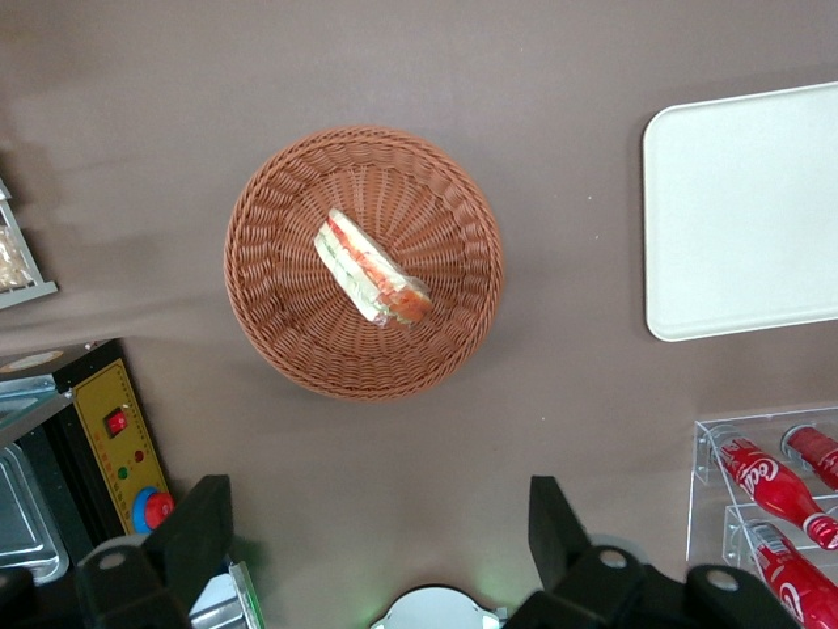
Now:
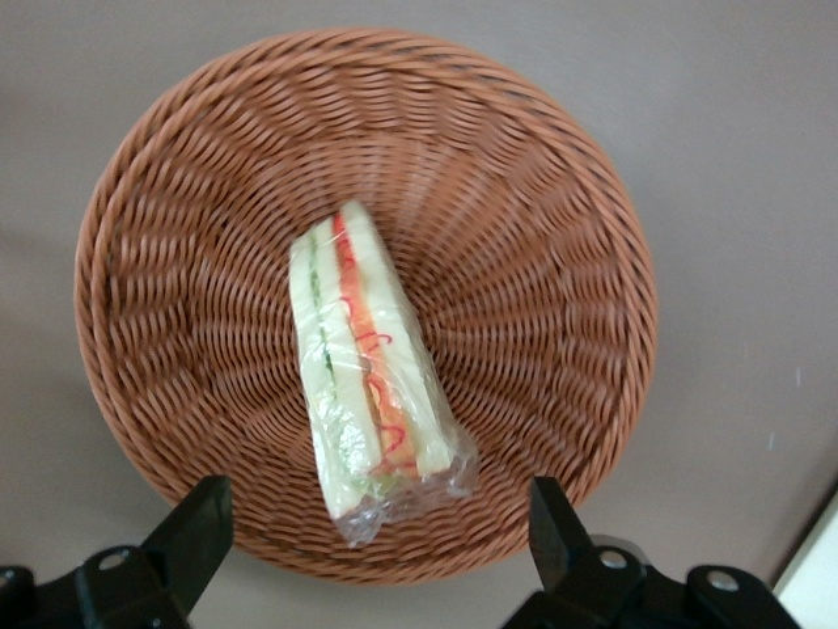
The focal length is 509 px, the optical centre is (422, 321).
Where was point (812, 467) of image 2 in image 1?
[623, 242]
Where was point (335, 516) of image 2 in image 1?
[370, 319]
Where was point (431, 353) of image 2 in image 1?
[398, 263]
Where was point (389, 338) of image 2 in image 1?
[368, 253]
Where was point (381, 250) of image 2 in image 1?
[354, 225]
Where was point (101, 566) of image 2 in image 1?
on the gripper
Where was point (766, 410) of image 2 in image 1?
[582, 222]
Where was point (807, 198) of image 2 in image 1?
[539, 113]
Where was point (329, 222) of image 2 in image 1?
[325, 223]
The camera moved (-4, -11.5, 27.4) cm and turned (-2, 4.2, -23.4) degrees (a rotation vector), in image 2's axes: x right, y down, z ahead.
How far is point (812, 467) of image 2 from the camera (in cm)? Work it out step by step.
Same point in image 1: (623, 242)
Lens distortion: small
Corrected for the turn = (623, 242) rotated by (2, -4.2, 23.4) degrees = (600, 304)
Shift in x = 600 - 812 = -212 px
Pixels from centre = 600 - 422 = 178 px
Depth = (focal length · move right - pixels from centre · move ahead) / shift = (509 · (-4) - 178 · 27.4) / (-212) = (-2036 - 4877.2) / (-212) = -6913.2 / (-212) = 32.6 cm
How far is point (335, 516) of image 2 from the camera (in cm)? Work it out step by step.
Same point in image 1: (370, 319)
Lens distortion: small
Corrected for the turn = (370, 319) rotated by (2, -4.2, 23.4) degrees = (342, 273)
Shift in y = 273 - 516 = -243 px
Pixels from centre = 273 - 321 = -48 px
Depth = (focal length · move down - pixels from centre · move ahead) / shift = (509 · (-11.5) - (-48) · 27.4) / (-243) = (-5853.5 - (-1315.2)) / (-243) = -4538.3 / (-243) = 18.7 cm
